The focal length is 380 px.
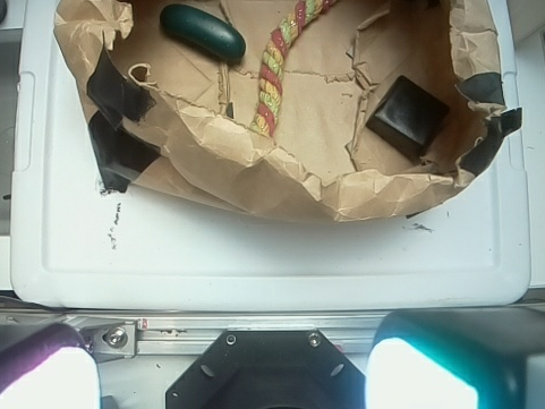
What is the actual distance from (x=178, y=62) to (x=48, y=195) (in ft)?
0.531

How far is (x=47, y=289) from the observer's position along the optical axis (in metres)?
0.291

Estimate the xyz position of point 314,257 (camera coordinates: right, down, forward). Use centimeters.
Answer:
(3.5, 4.4, 31.8)

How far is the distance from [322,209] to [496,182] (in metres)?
0.221

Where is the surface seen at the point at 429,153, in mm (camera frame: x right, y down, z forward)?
(124, -40, 308)

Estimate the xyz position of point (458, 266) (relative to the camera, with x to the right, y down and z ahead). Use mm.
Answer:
(158, 53, 332)

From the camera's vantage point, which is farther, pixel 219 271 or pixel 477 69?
pixel 219 271

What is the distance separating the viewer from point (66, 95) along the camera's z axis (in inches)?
12.20

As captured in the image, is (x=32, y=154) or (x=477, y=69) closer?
(x=477, y=69)

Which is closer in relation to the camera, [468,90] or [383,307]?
[468,90]

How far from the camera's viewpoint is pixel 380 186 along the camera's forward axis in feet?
0.693

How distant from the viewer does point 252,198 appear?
212 mm

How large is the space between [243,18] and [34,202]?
0.245m

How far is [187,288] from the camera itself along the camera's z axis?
30.3 centimetres

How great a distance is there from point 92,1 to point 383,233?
27.4 cm

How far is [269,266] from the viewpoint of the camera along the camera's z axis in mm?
313

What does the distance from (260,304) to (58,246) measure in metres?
0.178

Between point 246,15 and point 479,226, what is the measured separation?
27.5 centimetres

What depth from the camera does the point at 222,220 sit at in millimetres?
312

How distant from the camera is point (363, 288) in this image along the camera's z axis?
319mm

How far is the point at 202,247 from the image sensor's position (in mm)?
308
